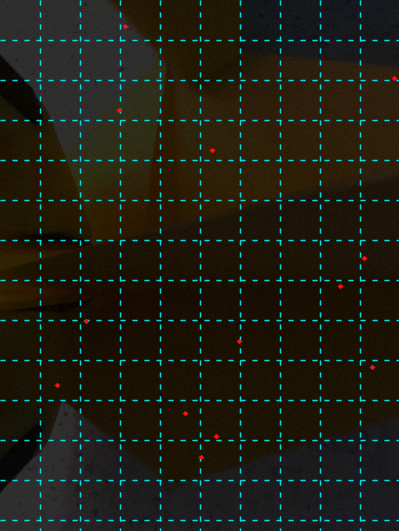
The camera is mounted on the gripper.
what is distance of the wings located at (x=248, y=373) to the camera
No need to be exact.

About 8cm.

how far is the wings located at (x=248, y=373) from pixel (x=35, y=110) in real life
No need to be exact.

About 7cm.

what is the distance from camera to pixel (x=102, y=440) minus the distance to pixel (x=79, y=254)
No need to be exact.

by 2cm

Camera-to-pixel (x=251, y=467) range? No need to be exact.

The depth is 8cm.

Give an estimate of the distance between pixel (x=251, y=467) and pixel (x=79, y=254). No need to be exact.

About 6cm, straight-line.

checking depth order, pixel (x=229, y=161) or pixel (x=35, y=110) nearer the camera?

That's pixel (x=35, y=110).

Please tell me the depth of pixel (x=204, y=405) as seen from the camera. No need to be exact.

The camera is 8cm from pixel (x=204, y=405).

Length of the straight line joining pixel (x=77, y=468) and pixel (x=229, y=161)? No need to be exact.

~10cm

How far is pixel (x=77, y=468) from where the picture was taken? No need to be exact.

Roughly 9cm.

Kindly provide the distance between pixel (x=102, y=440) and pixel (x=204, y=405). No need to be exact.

My estimate is 3cm.

